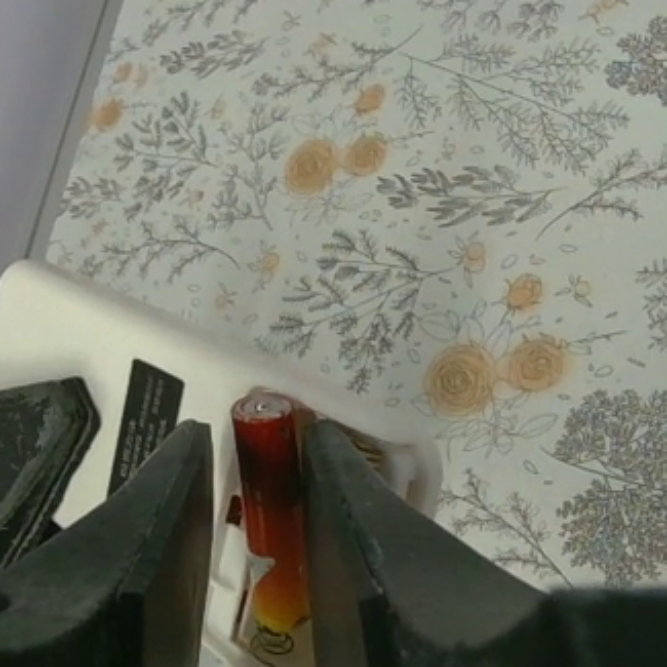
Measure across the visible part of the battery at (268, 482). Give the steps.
Actual size ≈ 4.1 cm
Opposite edges: (262, 392), (280, 633)
Apparent size = √((280 − 262)² + (633 − 392)²) = 242 px
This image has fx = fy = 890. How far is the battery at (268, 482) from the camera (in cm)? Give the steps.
Distance from the camera = focal length × actual size / apparent size = 890 × 4.1 / 242 = 15.1 cm
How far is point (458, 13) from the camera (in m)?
0.532
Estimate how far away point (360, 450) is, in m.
0.139
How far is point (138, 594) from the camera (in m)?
0.079
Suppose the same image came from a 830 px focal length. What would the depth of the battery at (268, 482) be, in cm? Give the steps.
Distance from the camera = focal length × actual size / apparent size = 830 × 4.1 / 242 = 14.1 cm
